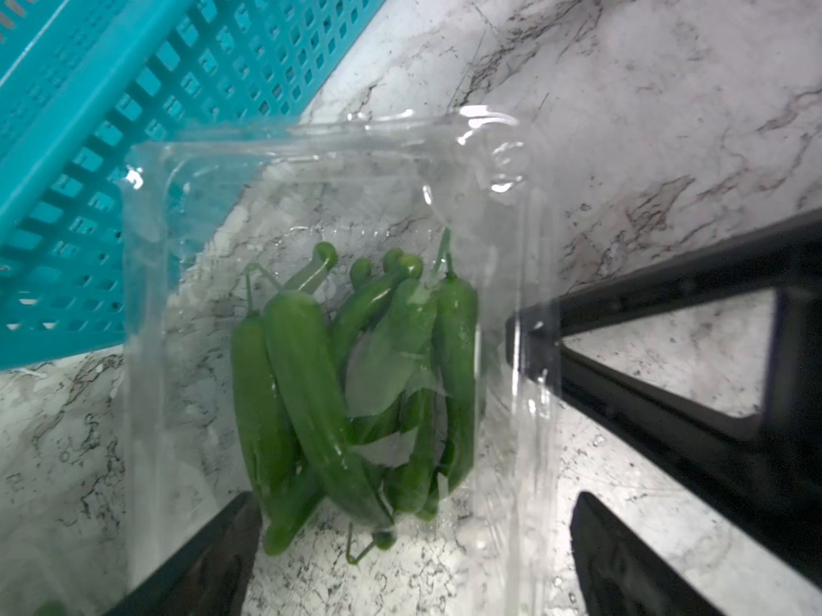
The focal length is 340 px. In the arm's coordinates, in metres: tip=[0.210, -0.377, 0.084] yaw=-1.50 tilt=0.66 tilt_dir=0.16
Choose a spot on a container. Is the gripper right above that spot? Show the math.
Container: at (449, 565)
Where the gripper would land: (415, 453)
Error right in the picture ≈ 0.015 m
Error up in the picture ≈ -0.046 m
Picture right, in the arm's axes = (cos(yaw), sin(yaw)) = (cos(-1.50), sin(-1.50)) = (0.071, -0.997)
Picture up, in the arm's axes = (-sin(yaw), cos(yaw)) = (0.997, 0.071)
Move = error right × picture right + error up × picture up = 0.015 × (0.071, -0.997) + (-0.046) × (0.997, 0.071) = (-0.045, -0.018) m
Goal = tip + move = (0.210, -0.377) + (-0.045, -0.018) = (0.165, -0.395) m
Distance to move = √((-0.045)² + (-0.018)²) = 0.048 m
Lined up (within 0.02 m)? 0.048 ≥ 0.02, so no
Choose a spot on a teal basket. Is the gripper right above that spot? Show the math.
Teal basket: at (34, 88)
Where the gripper would land: (415, 453)
Error right in the picture ≈ -0.252 m
Error up in the picture ≈ 0.214 m
Picture right, in the arm's axes = (cos(yaw), sin(yaw)) = (cos(-1.50), sin(-1.50)) = (0.071, -0.997)
Picture up, in the arm's axes = (-sin(yaw), cos(yaw)) = (0.997, 0.071)
Move = error right × picture right + error up × picture up = -0.252 × (0.071, -0.997) + 0.214 × (0.997, 0.071) = (0.195, 0.266) m
Goal = tip + move = (0.210, -0.377) + (0.195, 0.266) = (0.405, -0.111) m
Distance to move = √(0.195² + 0.266²) = 0.330 m
Lined up (within 0.02 m)? 0.330 ≥ 0.02, so no
